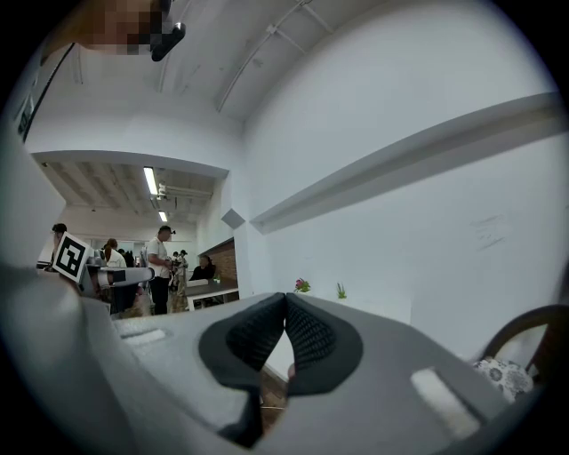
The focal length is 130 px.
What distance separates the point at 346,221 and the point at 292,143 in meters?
0.715

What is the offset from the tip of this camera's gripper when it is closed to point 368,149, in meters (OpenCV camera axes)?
(0.404, -0.422, 0.428)

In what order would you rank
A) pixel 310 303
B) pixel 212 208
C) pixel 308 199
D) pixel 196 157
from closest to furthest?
1. pixel 310 303
2. pixel 308 199
3. pixel 196 157
4. pixel 212 208

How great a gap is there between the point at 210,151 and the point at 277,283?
5.550 ft

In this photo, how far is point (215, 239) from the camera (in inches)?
107.14

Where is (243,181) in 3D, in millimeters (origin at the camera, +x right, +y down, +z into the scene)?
(-505, -529, 1506)

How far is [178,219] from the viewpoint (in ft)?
16.911

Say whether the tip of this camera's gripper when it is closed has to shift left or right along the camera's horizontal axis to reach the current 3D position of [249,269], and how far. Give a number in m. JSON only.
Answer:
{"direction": "left", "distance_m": 0.363}

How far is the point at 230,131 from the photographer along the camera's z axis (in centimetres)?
162.8

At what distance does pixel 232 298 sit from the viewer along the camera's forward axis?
7.950ft

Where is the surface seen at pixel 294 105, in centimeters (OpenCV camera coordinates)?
(7.9, -107.4, 95.0)

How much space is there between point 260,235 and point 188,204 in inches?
170.14

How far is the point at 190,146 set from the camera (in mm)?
1216

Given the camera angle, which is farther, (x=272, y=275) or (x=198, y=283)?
(x=198, y=283)

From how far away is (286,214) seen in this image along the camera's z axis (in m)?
1.208

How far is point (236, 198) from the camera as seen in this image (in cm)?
139.3

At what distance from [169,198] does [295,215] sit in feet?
13.306

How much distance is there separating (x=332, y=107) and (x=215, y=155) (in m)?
1.376

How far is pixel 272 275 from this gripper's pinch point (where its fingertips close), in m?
1.308

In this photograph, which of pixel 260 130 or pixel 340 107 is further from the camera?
pixel 260 130

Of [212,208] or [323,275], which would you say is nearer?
[323,275]

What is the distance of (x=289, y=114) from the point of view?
99.7 centimetres

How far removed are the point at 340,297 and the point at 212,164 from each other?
1748mm

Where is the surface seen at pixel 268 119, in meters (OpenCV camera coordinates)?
(-0.188, -1.194, 1.262)

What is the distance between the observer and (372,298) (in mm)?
629

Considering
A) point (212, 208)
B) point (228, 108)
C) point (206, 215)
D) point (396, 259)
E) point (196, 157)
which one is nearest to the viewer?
point (396, 259)

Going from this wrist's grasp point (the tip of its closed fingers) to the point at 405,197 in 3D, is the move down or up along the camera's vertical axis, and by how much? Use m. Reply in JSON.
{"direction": "up", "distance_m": 0.198}
